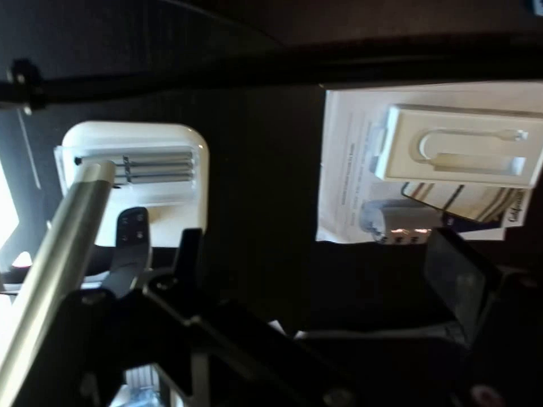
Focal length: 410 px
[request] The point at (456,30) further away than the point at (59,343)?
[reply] Yes.
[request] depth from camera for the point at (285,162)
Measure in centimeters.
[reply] 54.0 cm.
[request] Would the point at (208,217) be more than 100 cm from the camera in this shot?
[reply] No.
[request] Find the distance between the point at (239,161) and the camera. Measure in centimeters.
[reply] 53.2 cm.
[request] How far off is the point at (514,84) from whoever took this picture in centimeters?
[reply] 53.0 cm.
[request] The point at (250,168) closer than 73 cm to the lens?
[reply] Yes.
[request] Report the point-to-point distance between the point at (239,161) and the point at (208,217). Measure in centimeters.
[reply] 9.3 cm.
